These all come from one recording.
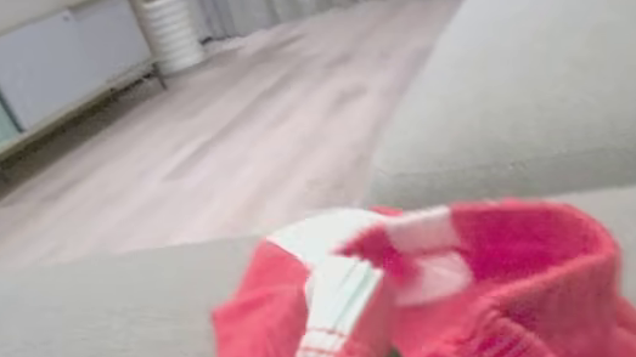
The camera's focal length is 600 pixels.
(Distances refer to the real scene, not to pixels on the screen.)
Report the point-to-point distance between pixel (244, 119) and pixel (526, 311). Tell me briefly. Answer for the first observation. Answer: Close to 207.0 cm.
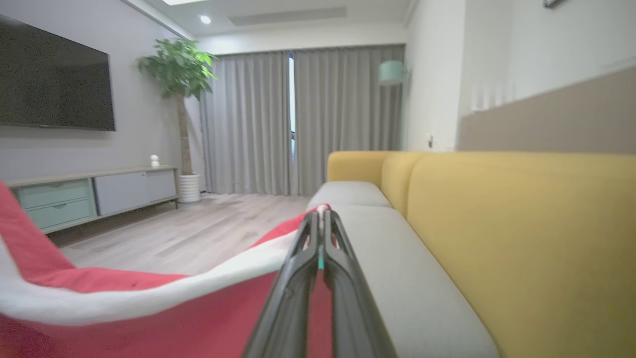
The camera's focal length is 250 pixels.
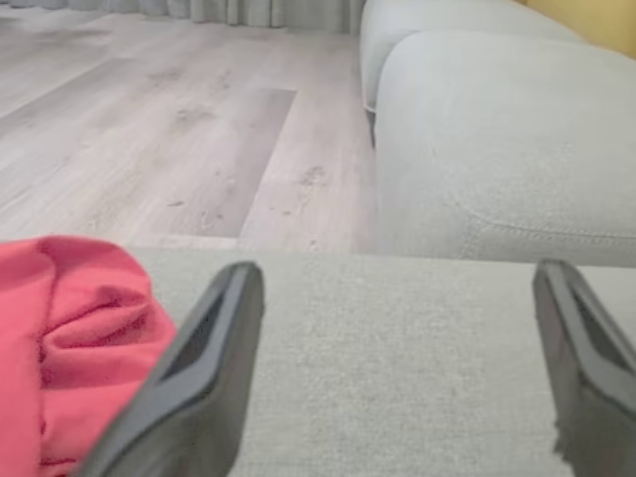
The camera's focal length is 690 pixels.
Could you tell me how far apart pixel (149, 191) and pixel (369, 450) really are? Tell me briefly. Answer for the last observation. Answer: Around 128.1 cm, point to point.
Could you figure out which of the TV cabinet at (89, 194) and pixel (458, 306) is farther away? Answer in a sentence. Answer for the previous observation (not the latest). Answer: The TV cabinet at (89, 194) is further away.
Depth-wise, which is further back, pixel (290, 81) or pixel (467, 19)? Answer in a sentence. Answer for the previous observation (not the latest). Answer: Pixel (290, 81) is further away.
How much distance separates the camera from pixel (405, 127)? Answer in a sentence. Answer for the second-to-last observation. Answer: That's 298.1 cm.
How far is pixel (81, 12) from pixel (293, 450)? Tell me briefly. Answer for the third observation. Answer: Best guess: 369.5 cm.
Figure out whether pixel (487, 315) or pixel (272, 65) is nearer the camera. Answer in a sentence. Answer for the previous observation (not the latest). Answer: Pixel (487, 315) is closest.
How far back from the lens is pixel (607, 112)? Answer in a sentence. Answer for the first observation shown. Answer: The depth is 46.2 cm.
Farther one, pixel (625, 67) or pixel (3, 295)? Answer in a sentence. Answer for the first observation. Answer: Pixel (625, 67), it's more distant.
